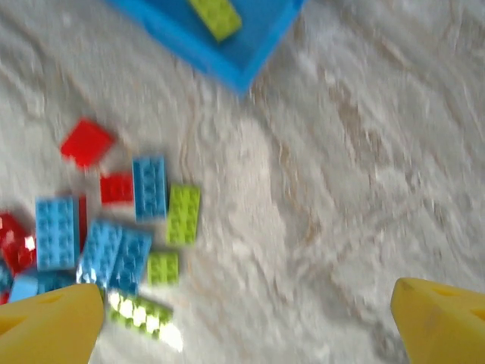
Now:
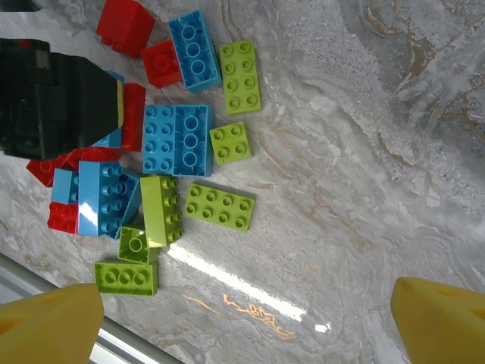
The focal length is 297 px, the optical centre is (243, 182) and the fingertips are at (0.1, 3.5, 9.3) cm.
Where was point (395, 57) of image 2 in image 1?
[298, 228]
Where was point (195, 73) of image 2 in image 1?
[146, 207]
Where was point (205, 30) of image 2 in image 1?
[163, 173]
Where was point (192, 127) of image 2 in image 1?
[133, 252]
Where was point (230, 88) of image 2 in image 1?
[173, 224]
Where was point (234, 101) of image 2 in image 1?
[174, 236]
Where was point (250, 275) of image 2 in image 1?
out of view
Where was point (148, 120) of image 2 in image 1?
[93, 238]
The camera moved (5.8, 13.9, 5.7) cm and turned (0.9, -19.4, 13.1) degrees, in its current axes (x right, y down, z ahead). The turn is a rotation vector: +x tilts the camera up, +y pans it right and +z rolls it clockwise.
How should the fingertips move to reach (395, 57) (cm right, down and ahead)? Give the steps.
Same point in image 1: (298, 228)
Lens distortion: small
With the camera's turn undone = (298, 228) rotated by (-0.9, 19.4, -13.1) degrees = (425, 211)
Disparity in y = 211 − 57 = 154 px
Pixels from centre = 211 − 182 = 29 px
Depth = (focal length × move down − pixels from centre × move ahead) / disparity = (297 × 13.9 − 29 × 5.7) / 154 = (4128.3 − 165.3) / 154 = 3963 / 154 = 25.7 cm
Right of the camera ≈ 13.3 cm
Down from the camera ≈ -11.0 cm
From the fingertips = (right, down, depth) − fingertips = (13.3, -11.0, 25.7) − (0.1, 3.5, 9.3) = (13.2, -14.5, 16.4) cm
Would the fingertips close on that exact spot? no
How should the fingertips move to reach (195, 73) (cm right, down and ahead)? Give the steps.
Same point in image 1: (146, 207)
Lens distortion: small
With the camera's turn undone = (146, 207) rotated by (-0.9, 19.4, -13.1) degrees = (257, 220)
Disparity in y = 220 − 73 = 147 px
Pixels from centre = 220 − 182 = 38 px
Depth = (focal length × move down − pixels from centre × move ahead) / disparity = (297 × 13.9 − 38 × 5.7) / 147 = (4128.3 − 216.6) / 147 = 3911.7 / 147 = 26.6 cm
Right of the camera = (x − centre x) × depth / focal length = (195 − 243) × 26.6 / 297 = -4.3 cm
Down from the camera = (y − centre y) × depth / focal length = (73 − 182) × 26.6 / 297 = -9.8 cm
From the fingertips = (right, down, depth) − fingertips = (-4.3, -9.8, 26.6) − (0.1, 3.5, 9.3) = (-4.4, -13.3, 17.3) cm
Would the fingertips close on that exact spot? no
